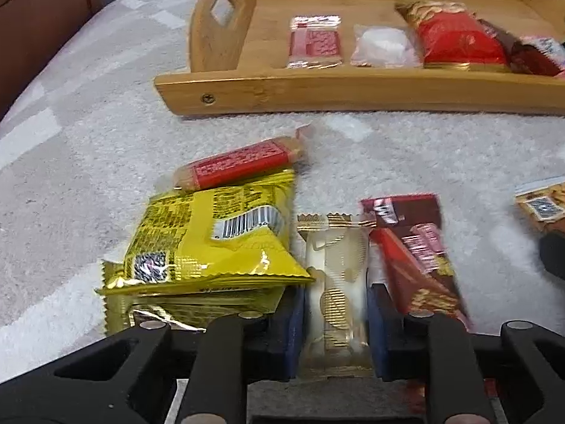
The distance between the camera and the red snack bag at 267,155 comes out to 22.2 centimetres.
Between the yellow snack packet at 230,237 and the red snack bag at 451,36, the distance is 20.1 centimetres.
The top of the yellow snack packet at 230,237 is 4.0 centimetres above the table.
